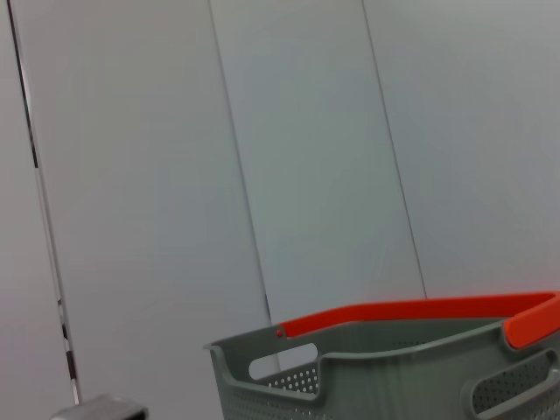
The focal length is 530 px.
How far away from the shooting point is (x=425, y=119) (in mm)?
689

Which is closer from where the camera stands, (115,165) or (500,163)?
(500,163)

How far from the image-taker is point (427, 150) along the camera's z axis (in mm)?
691

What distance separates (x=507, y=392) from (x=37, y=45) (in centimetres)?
85.3

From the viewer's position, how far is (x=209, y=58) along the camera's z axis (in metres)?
1.05

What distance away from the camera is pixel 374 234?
0.78 metres

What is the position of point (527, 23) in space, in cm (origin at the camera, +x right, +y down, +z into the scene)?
(25.8, -20.1, 57.0)

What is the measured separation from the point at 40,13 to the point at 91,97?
0.16 metres

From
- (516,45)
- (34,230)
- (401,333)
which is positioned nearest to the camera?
(516,45)

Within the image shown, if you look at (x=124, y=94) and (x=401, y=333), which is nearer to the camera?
(x=401, y=333)

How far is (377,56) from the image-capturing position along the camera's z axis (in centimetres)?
74.7

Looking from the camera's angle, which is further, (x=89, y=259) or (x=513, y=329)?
(x=89, y=259)

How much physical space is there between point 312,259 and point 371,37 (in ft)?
1.20

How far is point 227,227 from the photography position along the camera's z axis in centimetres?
99.7

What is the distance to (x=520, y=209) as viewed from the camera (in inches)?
23.41

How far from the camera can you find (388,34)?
2.385 feet

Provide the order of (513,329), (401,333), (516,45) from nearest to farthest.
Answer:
(513,329), (516,45), (401,333)

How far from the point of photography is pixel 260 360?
3.213ft

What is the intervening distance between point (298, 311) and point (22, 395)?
445 millimetres

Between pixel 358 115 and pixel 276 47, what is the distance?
233 mm

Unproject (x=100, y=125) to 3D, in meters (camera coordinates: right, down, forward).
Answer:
(-0.316, -0.147, 0.910)

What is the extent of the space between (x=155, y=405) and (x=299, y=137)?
50.0 cm

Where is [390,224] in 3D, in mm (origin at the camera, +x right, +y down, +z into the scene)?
(149, 18, 752)
